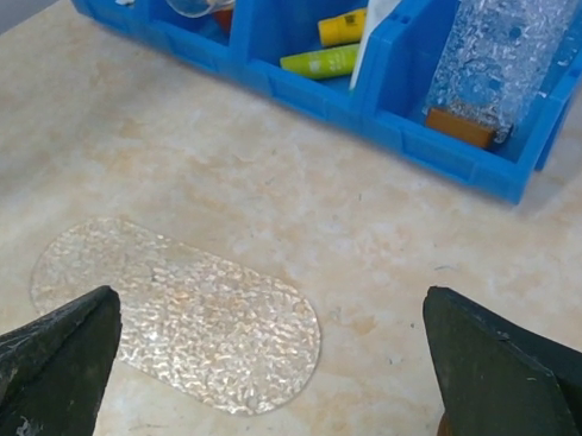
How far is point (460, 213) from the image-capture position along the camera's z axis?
45.5cm

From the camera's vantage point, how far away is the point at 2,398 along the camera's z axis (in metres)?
0.084

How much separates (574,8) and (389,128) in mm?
164

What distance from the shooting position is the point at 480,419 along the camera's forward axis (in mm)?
109

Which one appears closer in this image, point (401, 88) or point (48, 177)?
point (401, 88)

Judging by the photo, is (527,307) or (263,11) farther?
(263,11)

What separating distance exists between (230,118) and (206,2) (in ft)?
0.422

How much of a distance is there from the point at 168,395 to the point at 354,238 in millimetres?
204

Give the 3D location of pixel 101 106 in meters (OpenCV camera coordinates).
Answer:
(-0.226, -0.134, 0.615)

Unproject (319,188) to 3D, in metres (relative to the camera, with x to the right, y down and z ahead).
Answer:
(0.027, -0.028, 0.495)

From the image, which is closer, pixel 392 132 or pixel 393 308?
pixel 393 308

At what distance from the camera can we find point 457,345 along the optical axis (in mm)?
122

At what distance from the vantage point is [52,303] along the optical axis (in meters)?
0.473

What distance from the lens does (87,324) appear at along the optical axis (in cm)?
12.2

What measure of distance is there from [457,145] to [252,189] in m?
0.196

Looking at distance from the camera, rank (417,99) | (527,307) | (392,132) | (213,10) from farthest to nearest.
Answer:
(213,10), (417,99), (392,132), (527,307)

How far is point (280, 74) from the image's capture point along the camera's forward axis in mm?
508

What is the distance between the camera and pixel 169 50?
60.6 cm

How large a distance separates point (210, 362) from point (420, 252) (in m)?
0.199

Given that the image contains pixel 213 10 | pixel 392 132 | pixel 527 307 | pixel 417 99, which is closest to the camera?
pixel 527 307

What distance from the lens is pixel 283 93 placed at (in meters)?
0.521

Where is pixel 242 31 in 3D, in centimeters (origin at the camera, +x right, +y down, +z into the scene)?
(-4.8, -18.5, 51.2)

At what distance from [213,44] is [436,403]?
1.353ft
